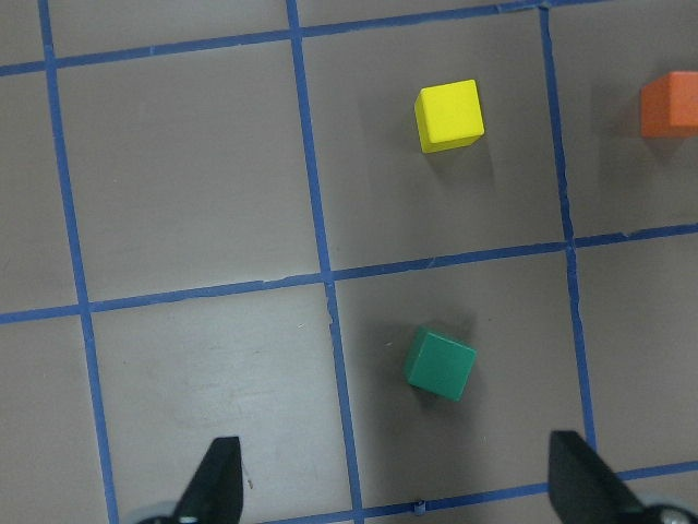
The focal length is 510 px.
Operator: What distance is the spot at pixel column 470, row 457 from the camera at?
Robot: 50.3 cm
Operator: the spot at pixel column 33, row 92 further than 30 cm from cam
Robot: yes
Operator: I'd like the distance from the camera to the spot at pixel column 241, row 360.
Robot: 49.6 cm
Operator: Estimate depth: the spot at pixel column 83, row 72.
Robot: 48.7 cm
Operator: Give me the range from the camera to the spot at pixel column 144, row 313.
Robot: 49.3 cm
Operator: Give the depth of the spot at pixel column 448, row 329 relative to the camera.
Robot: 49.9 cm
